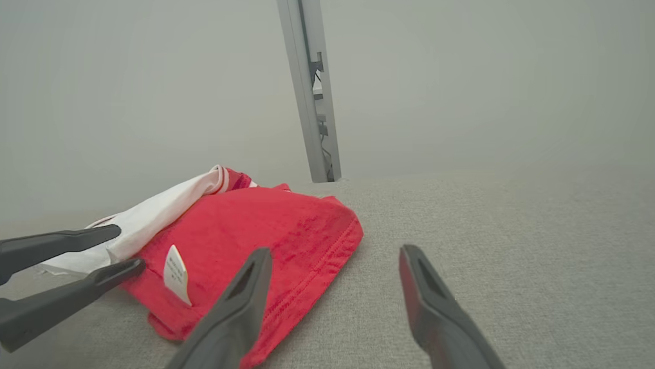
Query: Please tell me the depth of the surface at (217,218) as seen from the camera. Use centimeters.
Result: 23.6 cm
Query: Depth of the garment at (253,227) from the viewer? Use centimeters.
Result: 22.8 cm
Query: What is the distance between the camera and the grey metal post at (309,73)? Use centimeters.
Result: 65.4 cm
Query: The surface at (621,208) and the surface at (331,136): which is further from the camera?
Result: The surface at (331,136)
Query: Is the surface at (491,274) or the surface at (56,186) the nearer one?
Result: The surface at (491,274)
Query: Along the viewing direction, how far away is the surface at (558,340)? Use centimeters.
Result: 16.6 cm
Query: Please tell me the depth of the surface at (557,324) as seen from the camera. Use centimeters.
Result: 17.5 cm
